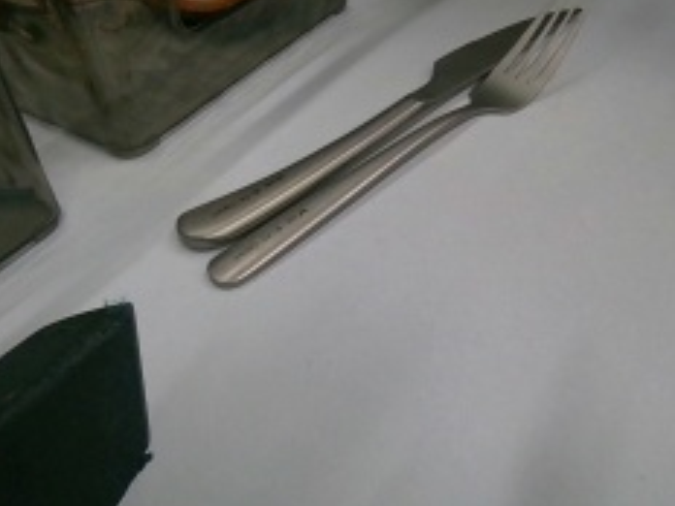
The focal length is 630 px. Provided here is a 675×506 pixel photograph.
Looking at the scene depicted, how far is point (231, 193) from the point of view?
0.216 metres

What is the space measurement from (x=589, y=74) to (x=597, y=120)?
0.035 meters

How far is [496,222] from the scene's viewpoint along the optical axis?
211mm

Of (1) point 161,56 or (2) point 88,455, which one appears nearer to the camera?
(2) point 88,455

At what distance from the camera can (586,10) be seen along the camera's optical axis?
12.47 inches

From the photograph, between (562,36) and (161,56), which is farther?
(562,36)

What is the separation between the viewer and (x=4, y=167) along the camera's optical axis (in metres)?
0.189

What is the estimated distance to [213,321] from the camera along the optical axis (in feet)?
0.607

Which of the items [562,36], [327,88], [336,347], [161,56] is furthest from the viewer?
[562,36]

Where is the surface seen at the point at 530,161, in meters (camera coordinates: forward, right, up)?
(0.233, 0.073, 0.034)

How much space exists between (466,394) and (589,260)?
0.067 metres

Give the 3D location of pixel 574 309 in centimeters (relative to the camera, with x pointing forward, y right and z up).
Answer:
(18.5, 7.2, -1.7)

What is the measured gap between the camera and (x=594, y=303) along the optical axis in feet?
0.611

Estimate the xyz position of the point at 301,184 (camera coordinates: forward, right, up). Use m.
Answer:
(0.220, -0.012, 0.023)

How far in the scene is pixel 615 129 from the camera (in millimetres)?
247

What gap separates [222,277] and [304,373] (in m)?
0.041

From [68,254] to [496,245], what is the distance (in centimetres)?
13.5

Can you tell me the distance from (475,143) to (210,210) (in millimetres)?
102

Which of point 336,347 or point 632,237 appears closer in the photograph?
point 336,347

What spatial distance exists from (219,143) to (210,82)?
2.8cm

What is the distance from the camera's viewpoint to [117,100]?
22.1 cm

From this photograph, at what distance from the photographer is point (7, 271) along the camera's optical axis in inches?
7.88

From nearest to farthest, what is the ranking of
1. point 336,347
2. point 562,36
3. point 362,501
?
1. point 362,501
2. point 336,347
3. point 562,36
